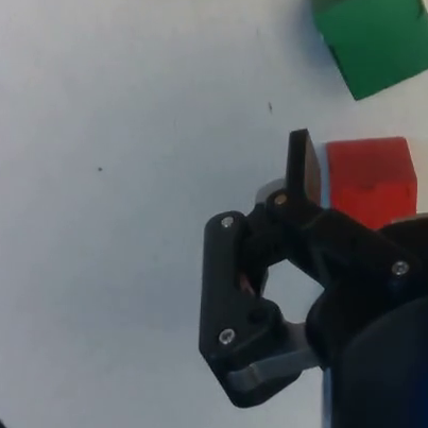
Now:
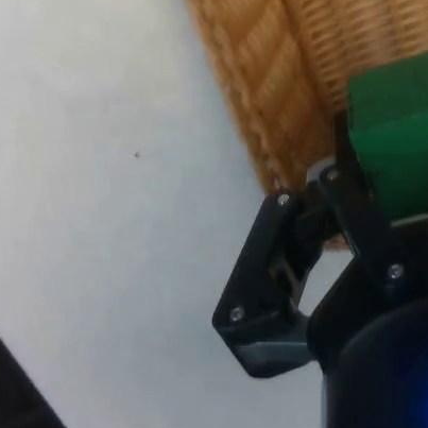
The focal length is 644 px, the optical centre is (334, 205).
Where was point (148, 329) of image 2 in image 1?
out of view
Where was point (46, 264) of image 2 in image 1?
out of view
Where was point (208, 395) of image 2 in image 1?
[36, 202]
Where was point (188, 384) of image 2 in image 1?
[9, 187]
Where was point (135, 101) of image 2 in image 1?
out of view
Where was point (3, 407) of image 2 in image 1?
out of view
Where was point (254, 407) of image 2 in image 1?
[93, 218]
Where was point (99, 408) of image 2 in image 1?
out of view
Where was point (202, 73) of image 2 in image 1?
out of view
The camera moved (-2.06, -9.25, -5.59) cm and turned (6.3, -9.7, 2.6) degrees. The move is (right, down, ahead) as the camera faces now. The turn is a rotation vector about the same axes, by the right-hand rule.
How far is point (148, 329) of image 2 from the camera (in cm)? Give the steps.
Same point in image 1: out of view, so can't triangulate
Estimated depth: about 45.9 cm
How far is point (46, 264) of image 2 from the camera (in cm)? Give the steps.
Same point in image 1: out of view, so can't triangulate
Estimated depth: about 43.4 cm
